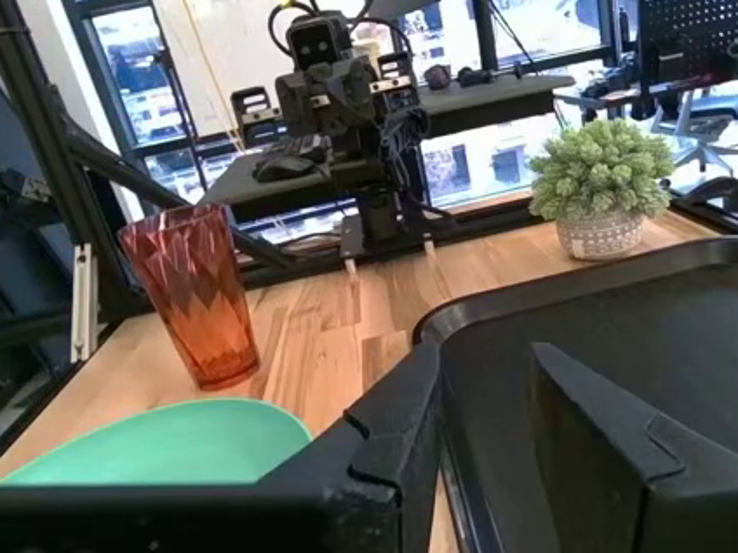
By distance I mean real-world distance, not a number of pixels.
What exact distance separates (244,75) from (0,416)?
2158 millimetres

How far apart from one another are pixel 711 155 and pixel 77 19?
4.012 metres

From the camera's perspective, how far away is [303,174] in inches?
45.06

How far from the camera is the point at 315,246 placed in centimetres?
85.3

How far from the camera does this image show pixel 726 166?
10.856 feet

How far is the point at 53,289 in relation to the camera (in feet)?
10.284

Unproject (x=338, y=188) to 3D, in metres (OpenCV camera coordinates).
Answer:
(-0.037, -0.115, 0.748)

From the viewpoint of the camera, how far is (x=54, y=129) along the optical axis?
71.4 cm

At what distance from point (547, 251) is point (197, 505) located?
26.42 inches

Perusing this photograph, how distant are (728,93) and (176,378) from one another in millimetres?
3706

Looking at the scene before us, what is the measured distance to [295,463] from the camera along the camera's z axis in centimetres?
6.3

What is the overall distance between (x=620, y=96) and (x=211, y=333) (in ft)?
7.592

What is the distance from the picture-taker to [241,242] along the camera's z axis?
772 mm

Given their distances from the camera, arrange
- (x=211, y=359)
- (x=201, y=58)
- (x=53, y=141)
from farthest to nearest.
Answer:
1. (x=201, y=58)
2. (x=53, y=141)
3. (x=211, y=359)

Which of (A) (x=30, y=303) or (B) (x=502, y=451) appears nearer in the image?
(B) (x=502, y=451)

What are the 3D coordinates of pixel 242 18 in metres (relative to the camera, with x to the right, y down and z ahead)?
(-0.705, -1.471, 3.282)

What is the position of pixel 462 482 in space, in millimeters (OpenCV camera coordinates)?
(57, 124, 336)

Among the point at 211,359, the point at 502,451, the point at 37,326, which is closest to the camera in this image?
the point at 502,451

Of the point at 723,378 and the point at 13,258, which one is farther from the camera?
the point at 13,258

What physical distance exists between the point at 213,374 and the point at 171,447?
11.1 centimetres

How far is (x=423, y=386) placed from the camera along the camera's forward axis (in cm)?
8.4

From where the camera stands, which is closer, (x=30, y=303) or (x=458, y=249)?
(x=458, y=249)

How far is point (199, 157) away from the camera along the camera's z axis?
364.9 cm
